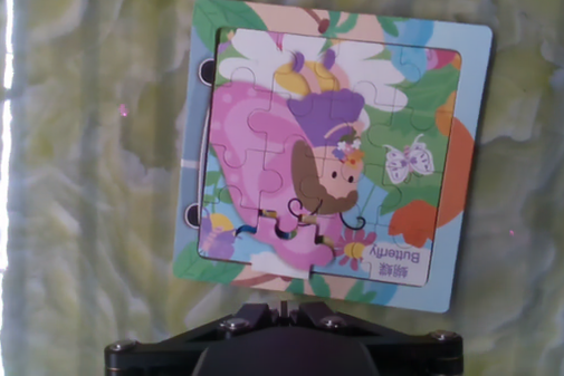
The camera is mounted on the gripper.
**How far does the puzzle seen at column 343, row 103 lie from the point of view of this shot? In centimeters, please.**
25.6 cm

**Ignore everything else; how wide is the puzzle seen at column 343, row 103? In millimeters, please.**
138 mm

